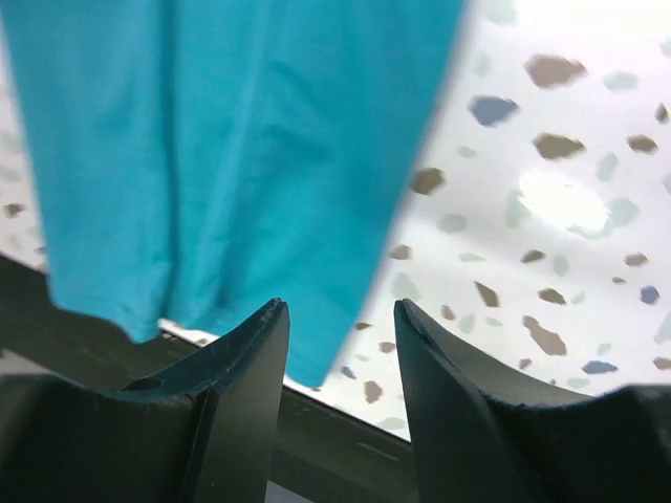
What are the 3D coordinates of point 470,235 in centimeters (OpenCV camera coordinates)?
(6.3, -1.1, 20.5)

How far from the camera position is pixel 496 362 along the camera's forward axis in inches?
3.49

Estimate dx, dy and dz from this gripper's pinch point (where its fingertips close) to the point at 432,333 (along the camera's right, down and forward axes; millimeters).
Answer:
(24, 2, -42)

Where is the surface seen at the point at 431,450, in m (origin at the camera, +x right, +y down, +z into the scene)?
(0.019, 0.042, 0.090)

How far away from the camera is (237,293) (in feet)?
0.847

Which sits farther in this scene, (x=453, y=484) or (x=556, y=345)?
(x=556, y=345)

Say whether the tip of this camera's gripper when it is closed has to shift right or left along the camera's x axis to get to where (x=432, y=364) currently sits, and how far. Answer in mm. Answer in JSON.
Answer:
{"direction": "right", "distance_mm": 20}

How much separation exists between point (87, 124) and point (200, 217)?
3.20 inches

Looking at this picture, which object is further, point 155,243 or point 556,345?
point 155,243

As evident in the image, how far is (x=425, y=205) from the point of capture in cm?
20.5

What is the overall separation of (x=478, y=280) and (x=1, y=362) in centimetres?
44.0

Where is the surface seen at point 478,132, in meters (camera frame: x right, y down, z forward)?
(0.059, -0.055, 0.181)

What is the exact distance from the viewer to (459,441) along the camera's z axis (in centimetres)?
6.8

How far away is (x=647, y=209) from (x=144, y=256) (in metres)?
0.275

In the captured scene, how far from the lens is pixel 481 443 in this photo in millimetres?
58

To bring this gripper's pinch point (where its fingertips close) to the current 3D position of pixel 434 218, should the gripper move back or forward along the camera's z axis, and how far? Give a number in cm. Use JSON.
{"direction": "forward", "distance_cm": 5.7}

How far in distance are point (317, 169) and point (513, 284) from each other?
0.116 m

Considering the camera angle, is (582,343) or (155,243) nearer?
(582,343)

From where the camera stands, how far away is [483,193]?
19.3 cm

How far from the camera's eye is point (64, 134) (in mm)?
241

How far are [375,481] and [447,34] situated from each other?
0.301 m

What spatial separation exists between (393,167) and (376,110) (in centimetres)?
2.7

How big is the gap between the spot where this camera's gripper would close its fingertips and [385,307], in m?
0.095

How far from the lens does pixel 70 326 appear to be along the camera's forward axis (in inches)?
13.08

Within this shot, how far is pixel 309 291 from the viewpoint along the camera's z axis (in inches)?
9.73

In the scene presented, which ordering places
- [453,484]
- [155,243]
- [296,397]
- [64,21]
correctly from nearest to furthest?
[453,484] → [64,21] → [155,243] → [296,397]

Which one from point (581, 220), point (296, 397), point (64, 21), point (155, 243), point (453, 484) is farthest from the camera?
point (296, 397)
